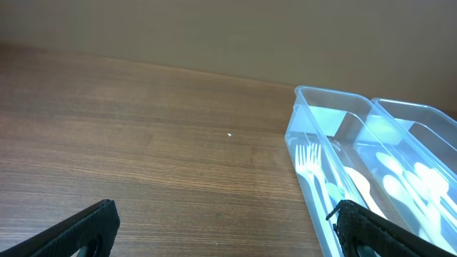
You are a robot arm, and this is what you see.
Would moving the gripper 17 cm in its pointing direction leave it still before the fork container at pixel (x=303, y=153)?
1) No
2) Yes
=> 2
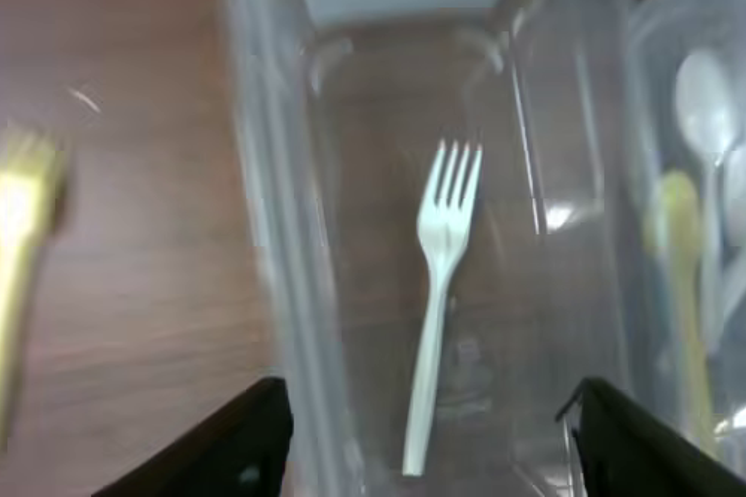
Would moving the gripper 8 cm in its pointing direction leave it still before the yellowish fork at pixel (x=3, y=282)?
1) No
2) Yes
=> 2
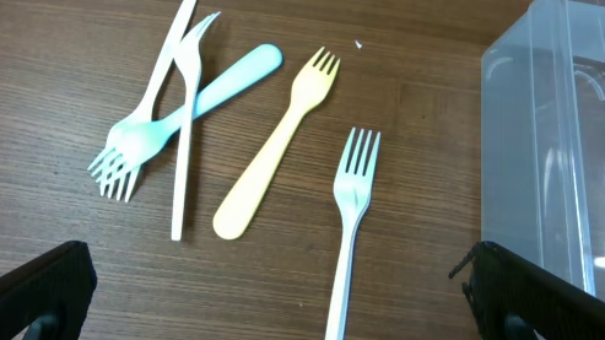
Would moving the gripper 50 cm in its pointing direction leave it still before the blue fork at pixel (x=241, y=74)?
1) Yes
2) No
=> 2
